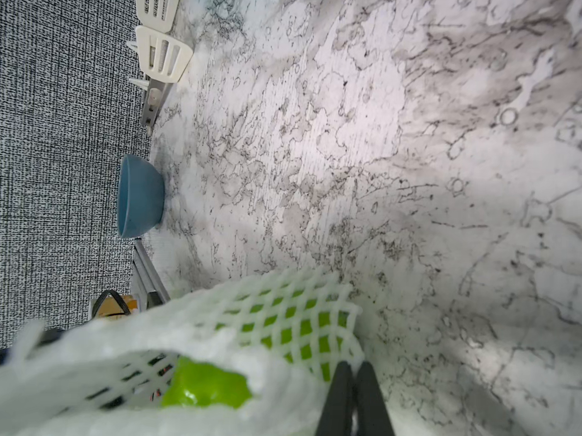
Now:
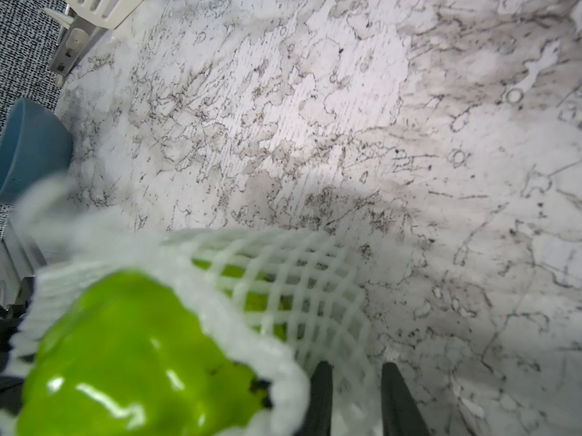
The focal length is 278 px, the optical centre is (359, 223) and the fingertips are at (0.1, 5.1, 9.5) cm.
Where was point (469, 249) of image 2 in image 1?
[472, 280]
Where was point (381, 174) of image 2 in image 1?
[389, 205]
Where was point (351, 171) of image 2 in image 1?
[363, 202]
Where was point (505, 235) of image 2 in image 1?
[507, 267]
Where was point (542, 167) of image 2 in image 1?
[541, 194]
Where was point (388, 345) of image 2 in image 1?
[407, 367]
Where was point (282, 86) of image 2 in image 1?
[301, 122]
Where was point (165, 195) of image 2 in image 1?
[228, 225]
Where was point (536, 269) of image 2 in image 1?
[539, 303]
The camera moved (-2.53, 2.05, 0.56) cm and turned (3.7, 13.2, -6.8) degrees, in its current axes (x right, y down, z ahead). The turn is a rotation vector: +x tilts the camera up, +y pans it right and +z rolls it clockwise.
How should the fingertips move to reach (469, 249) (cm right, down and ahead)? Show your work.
In image 1: (472, 280)
Lens distortion: small
Without the rotation = (472, 280) rotated by (-3.7, -13.2, 6.8) degrees = (396, 304)
Shift in x = 396 - 469 = -73 px
Pixels from centre = 396 - 359 = 37 px
Depth = (focal length * move right - pixels from centre * move ahead) / shift = (278 * (-2.53) - 37 * 0.56) / (-73) = (-703.34 - 20.72) / (-73) = -724.06 / (-73) = 9.9 cm
Right of the camera = (x - centre x) * depth / focal length = (469 - 359) * 9.9 / 278 = 3.9 cm
Down from the camera = (y - centre y) * depth / focal length = (249 - 223) * 9.9 / 278 = 0.9 cm
Offset = (right, down, depth) - fingertips = (3.9, 0.9, 9.9) - (0.1, 5.1, 9.5) = (3.8, -4.2, 0.4) cm
Between the fingers? no
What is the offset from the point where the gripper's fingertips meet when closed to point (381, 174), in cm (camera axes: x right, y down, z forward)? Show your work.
In image 1: (389, 205)
Lens distortion: small
Without the rotation = (389, 205) rotated by (-3.7, -13.2, 6.8) degrees = (326, 223)
Shift in x = 326 - 381 = -55 px
Pixels from centre = 326 - 359 = -33 px
Depth = (focal length * move right - pixels from centre * move ahead) / shift = (278 * (-2.53) - (-33) * 0.56) / (-55) = (-703.34 - (-18.48)) / (-55) = -684.86 / (-55) = 12.5 cm
Right of the camera ~ 1.0 cm
Down from the camera ~ -2.0 cm
Offset = (right, down, depth) - fingertips = (1.0, -2.0, 12.5) - (0.1, 5.1, 9.5) = (0.9, -7.1, 3.0) cm
Between the fingers? no
